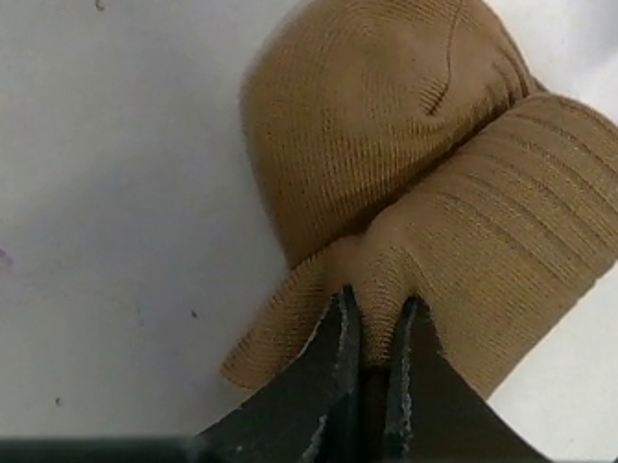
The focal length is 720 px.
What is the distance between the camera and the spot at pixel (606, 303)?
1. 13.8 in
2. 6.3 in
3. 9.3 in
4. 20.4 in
3. 9.3 in
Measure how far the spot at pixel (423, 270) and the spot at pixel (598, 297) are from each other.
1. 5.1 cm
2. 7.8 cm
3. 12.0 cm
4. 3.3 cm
3. 12.0 cm
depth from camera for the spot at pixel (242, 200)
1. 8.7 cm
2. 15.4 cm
2. 15.4 cm
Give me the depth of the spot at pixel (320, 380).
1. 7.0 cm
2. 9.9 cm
2. 9.9 cm
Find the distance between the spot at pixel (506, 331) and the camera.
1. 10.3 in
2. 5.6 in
2. 5.6 in
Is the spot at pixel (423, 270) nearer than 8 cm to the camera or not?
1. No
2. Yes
1. No
